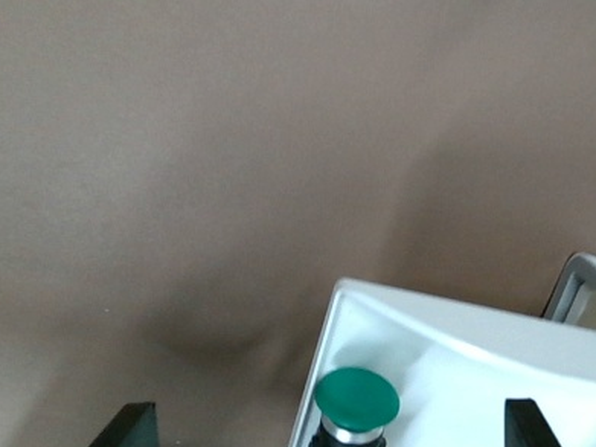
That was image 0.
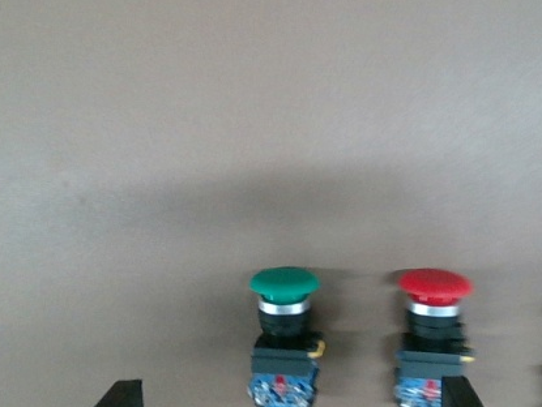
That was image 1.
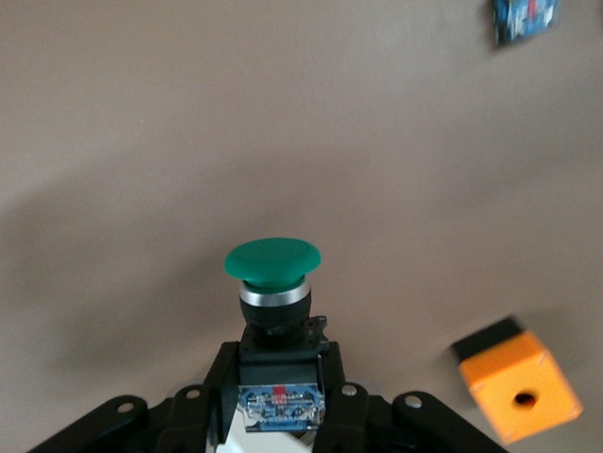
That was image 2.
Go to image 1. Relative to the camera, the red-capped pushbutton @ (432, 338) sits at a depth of 255 mm.
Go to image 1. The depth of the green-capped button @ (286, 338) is 275 mm.
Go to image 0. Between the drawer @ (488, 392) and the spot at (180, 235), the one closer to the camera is the drawer @ (488, 392).
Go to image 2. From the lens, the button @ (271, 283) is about 141 mm away.
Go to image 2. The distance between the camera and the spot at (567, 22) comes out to 289 mm.
